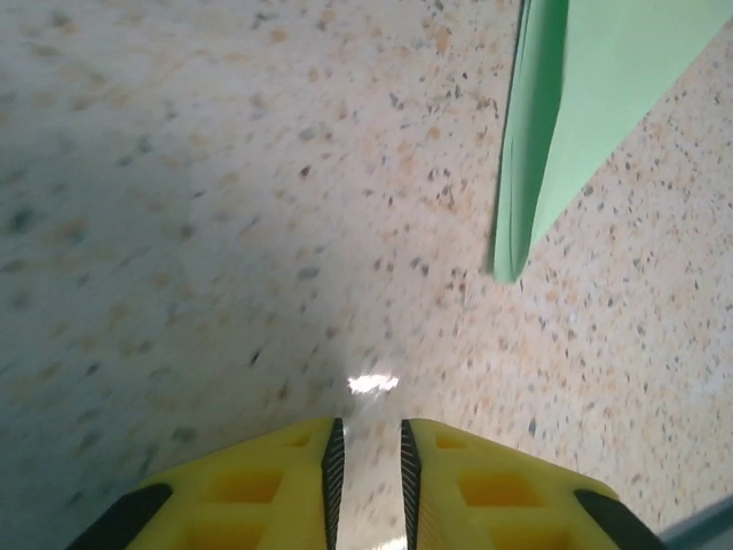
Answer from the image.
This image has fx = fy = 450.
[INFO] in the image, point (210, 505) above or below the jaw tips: Below.
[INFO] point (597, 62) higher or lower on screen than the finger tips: Higher.
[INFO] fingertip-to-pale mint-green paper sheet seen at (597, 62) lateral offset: Right 6.3 centimetres.
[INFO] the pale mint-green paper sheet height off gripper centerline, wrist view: Up 6.9 centimetres.
